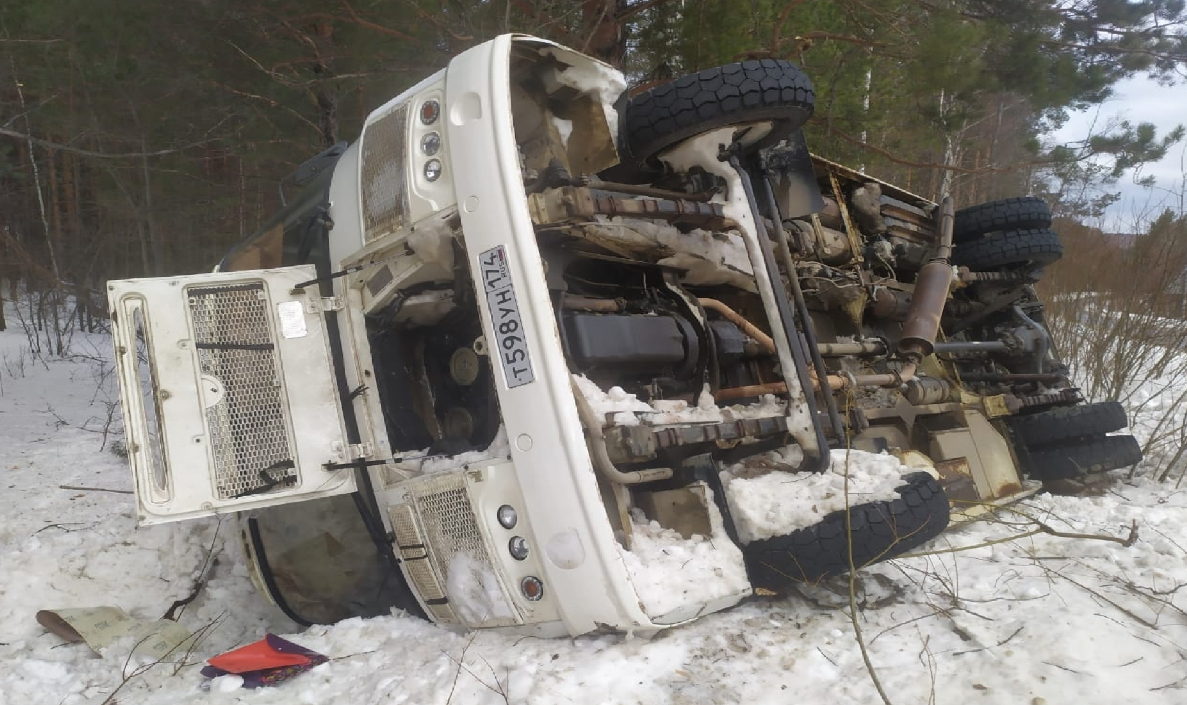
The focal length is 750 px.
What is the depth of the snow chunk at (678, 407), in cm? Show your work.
Endpoints: (646, 420), (714, 398)
Real size ≈ 26.1 cm
Size in pixels = √((714 - 646)² + (420 - 398)²) = 71 px
Depth = focal length × real size / size in pixels = 750 × 26.1 / 71 = 275.7 cm
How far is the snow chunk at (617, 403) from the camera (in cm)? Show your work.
Endpoints: (571, 375), (641, 413)
Real size ≈ 25.9 cm
Size in pixels = √((641 - 571)² + (413 - 375)²) = 80 px
Depth = focal length × real size / size in pixels = 750 × 25.9 / 80 = 242.8 cm
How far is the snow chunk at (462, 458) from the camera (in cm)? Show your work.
Endpoints: (421, 474), (507, 434)
Real size ≈ 31.7 cm
Size in pixels = √((507 - 421)² + (474 - 434)²) = 95 px
Depth = focal length × real size / size in pixels = 750 × 31.7 / 95 = 250.3 cm
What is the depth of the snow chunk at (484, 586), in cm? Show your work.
Endpoints: (454, 555), (491, 622)
Real size ≈ 25.6 cm
Size in pixels = √((491 - 454)² + (622 - 555)²) = 77 px
Depth = focal length × real size / size in pixels = 750 × 25.6 / 77 = 249.4 cm
